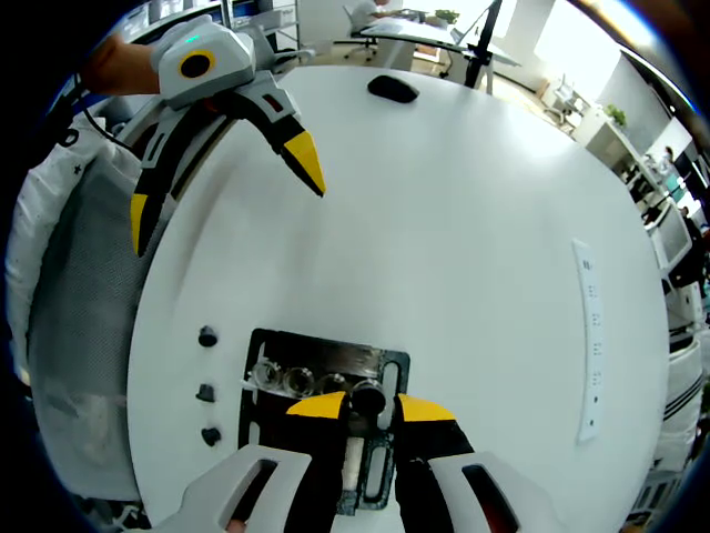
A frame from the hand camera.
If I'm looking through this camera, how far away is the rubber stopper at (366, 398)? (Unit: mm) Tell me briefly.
Looking through the camera, the rubber stopper at (366, 398) is about 121 mm away.
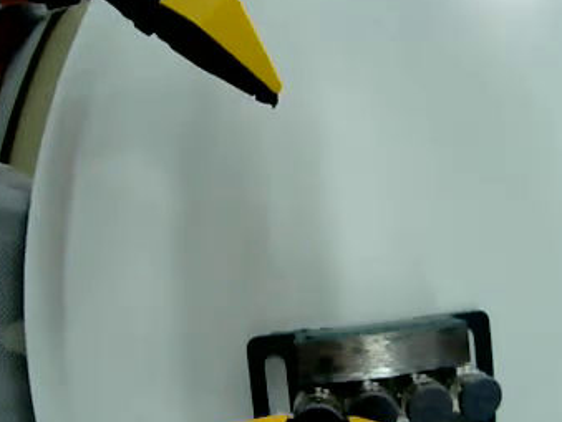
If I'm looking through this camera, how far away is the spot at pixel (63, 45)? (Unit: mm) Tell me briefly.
Looking through the camera, the spot at pixel (63, 45) is about 1334 mm away.
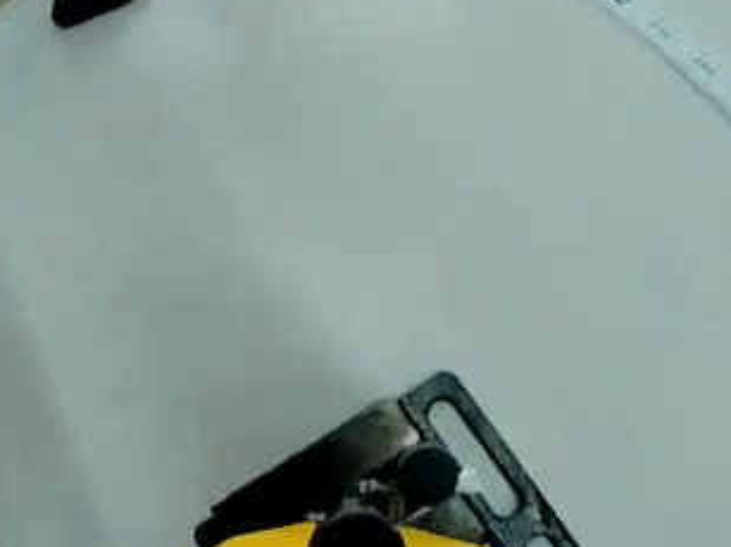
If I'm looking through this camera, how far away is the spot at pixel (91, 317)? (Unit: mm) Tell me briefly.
Looking through the camera, the spot at pixel (91, 317) is about 249 mm away.
